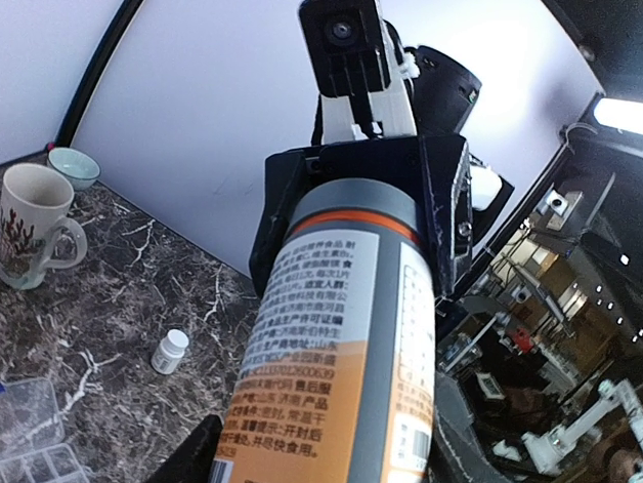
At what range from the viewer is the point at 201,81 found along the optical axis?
0.65 m

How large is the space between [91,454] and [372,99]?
0.39 metres

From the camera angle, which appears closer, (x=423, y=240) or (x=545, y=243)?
(x=423, y=240)

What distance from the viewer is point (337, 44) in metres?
0.14

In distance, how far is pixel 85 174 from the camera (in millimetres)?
565

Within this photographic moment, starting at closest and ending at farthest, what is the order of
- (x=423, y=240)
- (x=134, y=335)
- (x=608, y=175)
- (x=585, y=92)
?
(x=423, y=240)
(x=134, y=335)
(x=608, y=175)
(x=585, y=92)

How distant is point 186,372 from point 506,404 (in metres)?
3.20

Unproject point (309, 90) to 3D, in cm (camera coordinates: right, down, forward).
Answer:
(-2.3, -30.6, 67.1)

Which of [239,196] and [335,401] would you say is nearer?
[335,401]

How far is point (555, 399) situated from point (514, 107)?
4018 millimetres

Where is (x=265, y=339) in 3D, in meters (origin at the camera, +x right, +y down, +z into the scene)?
(-0.013, 0.022, 0.078)

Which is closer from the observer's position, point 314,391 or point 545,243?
point 314,391

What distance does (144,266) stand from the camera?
0.55 m

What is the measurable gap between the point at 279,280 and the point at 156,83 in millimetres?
741

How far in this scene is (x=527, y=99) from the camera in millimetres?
678

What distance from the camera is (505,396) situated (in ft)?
9.09

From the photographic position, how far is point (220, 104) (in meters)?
0.67

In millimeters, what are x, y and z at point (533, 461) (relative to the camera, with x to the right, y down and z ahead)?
(628, 643, 760)

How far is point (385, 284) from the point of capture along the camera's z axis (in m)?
0.08

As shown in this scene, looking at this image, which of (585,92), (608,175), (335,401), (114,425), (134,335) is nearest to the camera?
(335,401)

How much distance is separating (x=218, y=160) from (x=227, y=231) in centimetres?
16.2

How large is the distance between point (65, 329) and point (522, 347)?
4.15 m

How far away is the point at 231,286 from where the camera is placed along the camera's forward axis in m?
0.68
